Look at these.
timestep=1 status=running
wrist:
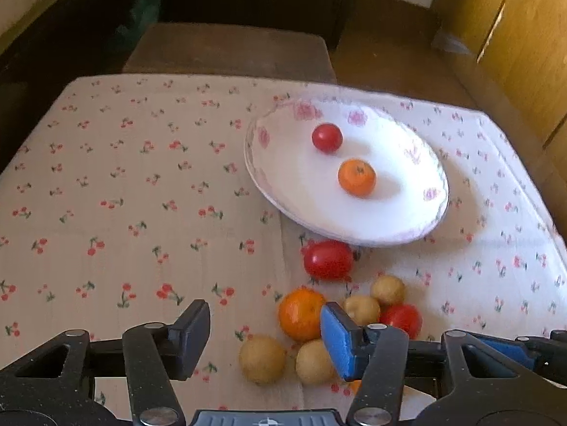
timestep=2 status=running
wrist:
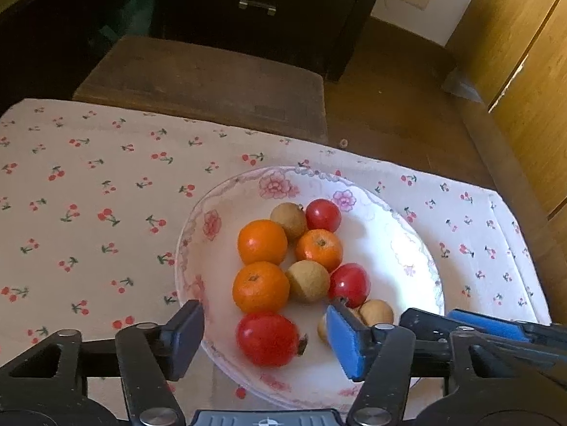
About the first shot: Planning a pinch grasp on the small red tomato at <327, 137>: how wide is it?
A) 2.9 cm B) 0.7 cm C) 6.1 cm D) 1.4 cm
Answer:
A) 2.9 cm
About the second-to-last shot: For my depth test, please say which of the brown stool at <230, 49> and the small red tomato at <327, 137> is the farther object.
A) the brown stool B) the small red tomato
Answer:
A) the brown stool
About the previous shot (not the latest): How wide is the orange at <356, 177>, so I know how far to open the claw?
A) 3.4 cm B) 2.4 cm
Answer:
A) 3.4 cm
